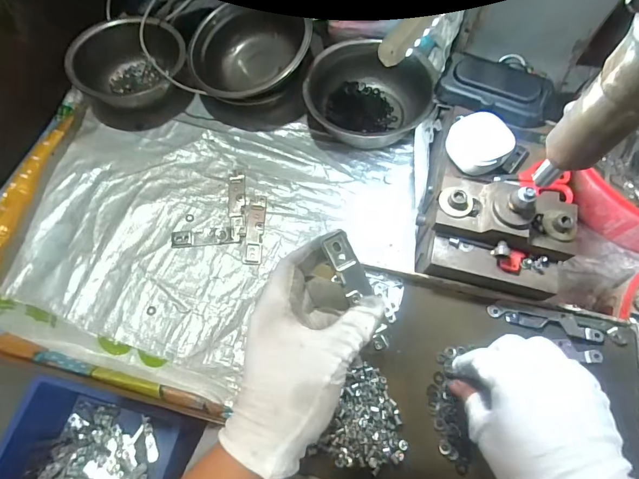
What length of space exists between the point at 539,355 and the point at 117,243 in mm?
443

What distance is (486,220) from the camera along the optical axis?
13.34 inches

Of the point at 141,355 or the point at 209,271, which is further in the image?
the point at 209,271

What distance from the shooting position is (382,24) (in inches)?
20.04

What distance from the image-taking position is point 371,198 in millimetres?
491

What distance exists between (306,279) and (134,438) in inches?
36.16

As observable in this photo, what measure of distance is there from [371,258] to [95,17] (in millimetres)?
523

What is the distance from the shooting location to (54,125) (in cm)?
51.0

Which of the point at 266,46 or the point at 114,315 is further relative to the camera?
the point at 266,46

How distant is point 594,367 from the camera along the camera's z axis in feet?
1.128

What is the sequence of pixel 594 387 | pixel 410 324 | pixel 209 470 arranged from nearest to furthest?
pixel 209 470
pixel 594 387
pixel 410 324

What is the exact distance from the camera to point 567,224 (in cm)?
33.0

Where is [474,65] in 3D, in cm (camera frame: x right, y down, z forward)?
(15.8, -17.7, 39.9)

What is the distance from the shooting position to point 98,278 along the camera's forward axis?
1.452 ft

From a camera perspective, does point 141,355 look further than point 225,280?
No

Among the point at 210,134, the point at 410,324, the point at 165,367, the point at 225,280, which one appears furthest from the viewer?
the point at 210,134

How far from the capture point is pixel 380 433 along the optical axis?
12.49 inches

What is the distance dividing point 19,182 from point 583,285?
668 millimetres

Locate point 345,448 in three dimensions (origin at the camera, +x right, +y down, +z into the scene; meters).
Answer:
(0.020, 0.166, 0.310)

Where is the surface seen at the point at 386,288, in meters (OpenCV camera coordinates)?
(0.064, 0.046, 0.368)

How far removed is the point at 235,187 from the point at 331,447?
312 millimetres

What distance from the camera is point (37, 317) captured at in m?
0.404

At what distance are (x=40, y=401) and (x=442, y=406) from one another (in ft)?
3.089
